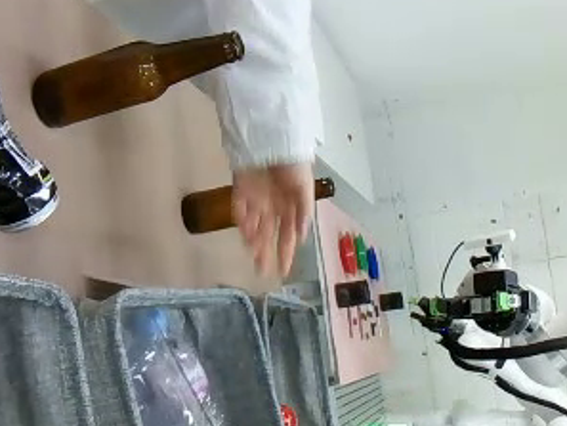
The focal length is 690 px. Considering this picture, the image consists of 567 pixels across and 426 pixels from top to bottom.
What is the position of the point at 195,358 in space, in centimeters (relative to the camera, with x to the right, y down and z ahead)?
(-9.3, 15.1, 71.3)

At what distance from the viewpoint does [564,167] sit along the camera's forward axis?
345.2 cm

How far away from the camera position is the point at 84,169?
26.09 inches

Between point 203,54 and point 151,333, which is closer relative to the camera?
point 203,54

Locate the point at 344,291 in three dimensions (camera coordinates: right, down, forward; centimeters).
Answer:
(19.5, 24.8, 219.4)

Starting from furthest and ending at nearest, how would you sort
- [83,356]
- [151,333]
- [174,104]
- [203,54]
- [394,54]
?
[394,54], [174,104], [151,333], [203,54], [83,356]

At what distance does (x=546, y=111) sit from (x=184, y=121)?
3040 millimetres

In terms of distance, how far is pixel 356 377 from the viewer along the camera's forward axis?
2.21m

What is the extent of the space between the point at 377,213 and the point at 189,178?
291.1 centimetres

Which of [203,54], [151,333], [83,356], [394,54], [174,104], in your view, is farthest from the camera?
[394,54]

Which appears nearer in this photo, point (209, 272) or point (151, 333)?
point (151, 333)

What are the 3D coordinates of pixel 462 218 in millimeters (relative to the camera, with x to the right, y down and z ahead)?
(955, 21, 3614)

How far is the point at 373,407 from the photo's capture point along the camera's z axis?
2.67m

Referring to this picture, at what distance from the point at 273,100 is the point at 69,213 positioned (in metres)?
0.22

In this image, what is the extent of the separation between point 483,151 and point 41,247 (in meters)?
3.32

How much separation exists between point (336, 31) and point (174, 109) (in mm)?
2044

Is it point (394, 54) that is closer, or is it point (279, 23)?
point (279, 23)

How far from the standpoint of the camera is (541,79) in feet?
11.35

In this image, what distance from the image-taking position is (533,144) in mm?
3523

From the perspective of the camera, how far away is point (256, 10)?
0.66m

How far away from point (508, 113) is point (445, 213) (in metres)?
0.64

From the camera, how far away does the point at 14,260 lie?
52.8 centimetres

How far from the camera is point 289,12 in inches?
26.58
